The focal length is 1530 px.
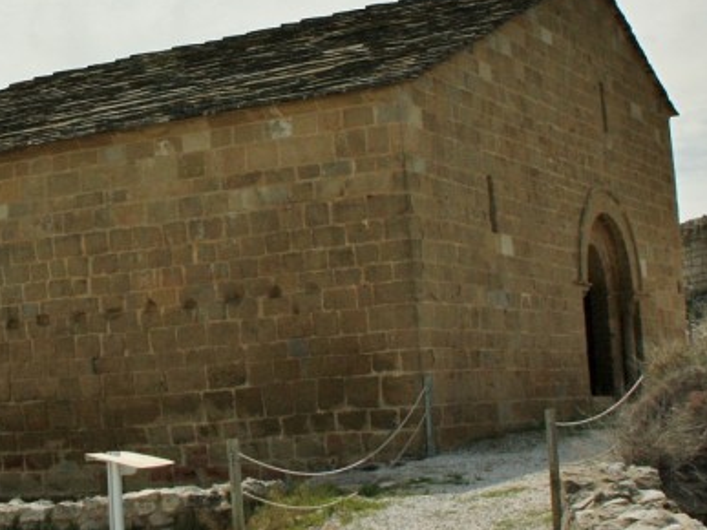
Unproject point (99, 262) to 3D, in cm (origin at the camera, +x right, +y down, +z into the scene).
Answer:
(-259, -2, 1558)

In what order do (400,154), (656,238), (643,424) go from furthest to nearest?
(656,238), (400,154), (643,424)

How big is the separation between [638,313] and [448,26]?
5.09m

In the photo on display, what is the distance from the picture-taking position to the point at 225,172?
587 inches

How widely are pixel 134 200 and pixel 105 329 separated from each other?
53.7 inches

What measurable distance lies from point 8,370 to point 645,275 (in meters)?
8.22

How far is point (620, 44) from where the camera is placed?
19.6m

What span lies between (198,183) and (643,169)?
24.3ft

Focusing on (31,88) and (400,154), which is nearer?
(400,154)

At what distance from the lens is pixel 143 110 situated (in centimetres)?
1570

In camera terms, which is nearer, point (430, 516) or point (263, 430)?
point (430, 516)

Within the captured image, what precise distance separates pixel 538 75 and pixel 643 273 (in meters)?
3.77

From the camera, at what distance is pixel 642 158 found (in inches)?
798

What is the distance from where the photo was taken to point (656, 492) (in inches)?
346

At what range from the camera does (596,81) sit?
18.8 m

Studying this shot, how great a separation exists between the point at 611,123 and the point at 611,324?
7.97 feet

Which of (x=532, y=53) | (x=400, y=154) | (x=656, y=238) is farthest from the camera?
(x=656, y=238)

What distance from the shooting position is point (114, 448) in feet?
50.6

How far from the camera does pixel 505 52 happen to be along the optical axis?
1631cm

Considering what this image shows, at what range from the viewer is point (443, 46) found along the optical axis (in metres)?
15.0

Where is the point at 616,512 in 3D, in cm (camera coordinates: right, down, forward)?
(132, 125, 817)

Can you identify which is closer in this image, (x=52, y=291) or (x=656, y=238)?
(x=52, y=291)

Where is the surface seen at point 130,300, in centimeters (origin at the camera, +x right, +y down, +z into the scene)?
(-224, 37, 1541)
